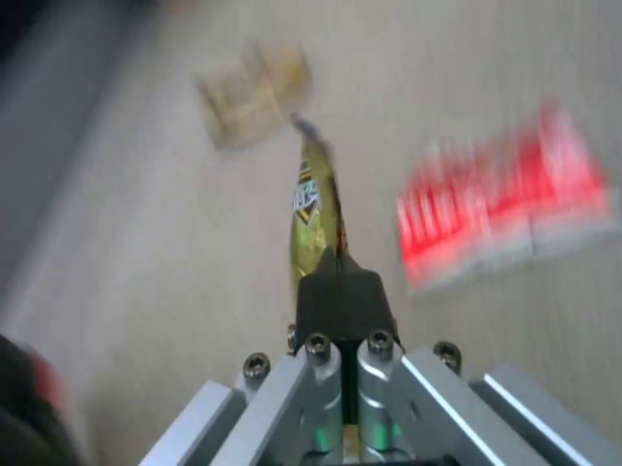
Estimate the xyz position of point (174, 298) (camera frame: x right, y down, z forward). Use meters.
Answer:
(-0.202, 0.077, 0.470)

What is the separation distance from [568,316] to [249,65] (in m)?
0.664

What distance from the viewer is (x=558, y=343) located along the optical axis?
0.796ft

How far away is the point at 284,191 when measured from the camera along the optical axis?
467 mm

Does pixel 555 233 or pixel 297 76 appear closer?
pixel 555 233

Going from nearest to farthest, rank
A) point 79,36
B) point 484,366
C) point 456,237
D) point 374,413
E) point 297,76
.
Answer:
point 374,413 → point 484,366 → point 456,237 → point 297,76 → point 79,36

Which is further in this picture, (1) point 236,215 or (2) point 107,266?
(2) point 107,266

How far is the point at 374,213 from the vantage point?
375 mm

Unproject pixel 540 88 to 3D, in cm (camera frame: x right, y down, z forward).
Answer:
(25.5, -11.7, 35.2)

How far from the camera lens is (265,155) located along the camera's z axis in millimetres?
527

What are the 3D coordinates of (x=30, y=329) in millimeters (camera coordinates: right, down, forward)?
(-550, 149, 620)

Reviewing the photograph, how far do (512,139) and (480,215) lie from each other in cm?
9.3

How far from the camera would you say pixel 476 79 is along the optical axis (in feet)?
1.307

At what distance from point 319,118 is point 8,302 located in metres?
0.716

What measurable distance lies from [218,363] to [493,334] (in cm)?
29.3

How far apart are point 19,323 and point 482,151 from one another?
0.873 metres

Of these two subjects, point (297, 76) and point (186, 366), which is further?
point (297, 76)

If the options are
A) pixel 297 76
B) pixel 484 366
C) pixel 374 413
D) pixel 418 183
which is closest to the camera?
pixel 374 413

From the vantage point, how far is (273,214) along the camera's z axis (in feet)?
1.489

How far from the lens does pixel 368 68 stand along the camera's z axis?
1.665 ft

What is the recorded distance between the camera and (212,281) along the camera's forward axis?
44.9 cm

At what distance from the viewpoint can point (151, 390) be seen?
1.340 ft
